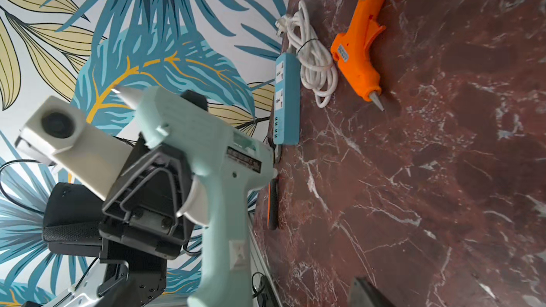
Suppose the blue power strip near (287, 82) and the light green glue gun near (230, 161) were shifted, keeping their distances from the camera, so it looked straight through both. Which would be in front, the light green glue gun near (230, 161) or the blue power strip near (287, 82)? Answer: The light green glue gun
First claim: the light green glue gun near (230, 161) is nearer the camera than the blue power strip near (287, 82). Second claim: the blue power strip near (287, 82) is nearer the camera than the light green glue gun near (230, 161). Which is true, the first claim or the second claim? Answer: The first claim
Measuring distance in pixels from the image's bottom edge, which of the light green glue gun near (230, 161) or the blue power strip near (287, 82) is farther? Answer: The blue power strip
